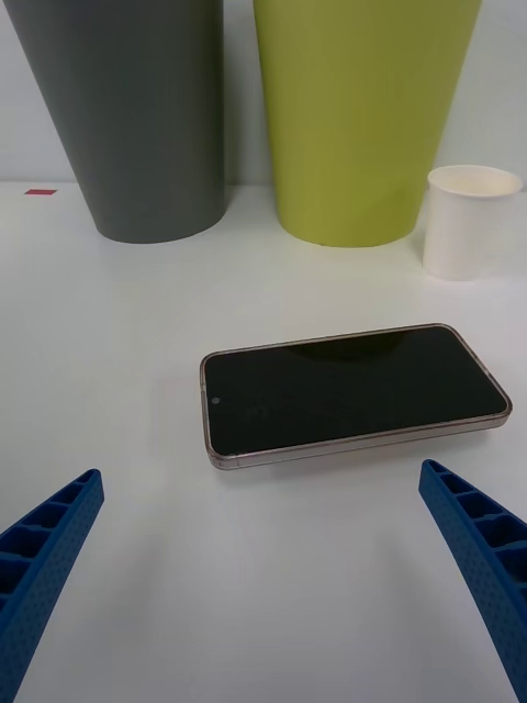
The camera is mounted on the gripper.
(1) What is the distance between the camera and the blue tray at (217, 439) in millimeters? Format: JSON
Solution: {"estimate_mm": null}
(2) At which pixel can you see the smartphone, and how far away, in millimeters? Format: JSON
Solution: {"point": [351, 395], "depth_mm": 235}
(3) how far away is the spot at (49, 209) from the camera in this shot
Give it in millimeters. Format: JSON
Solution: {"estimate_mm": 561}
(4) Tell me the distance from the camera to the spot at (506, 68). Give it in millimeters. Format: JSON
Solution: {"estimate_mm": 459}
